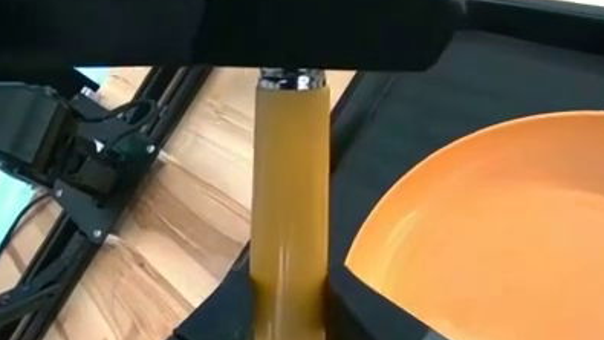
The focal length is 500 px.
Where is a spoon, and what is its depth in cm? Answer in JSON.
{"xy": [289, 281], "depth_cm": 9.7}
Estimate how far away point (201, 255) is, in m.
0.47
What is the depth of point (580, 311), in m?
0.28
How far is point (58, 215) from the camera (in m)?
0.59
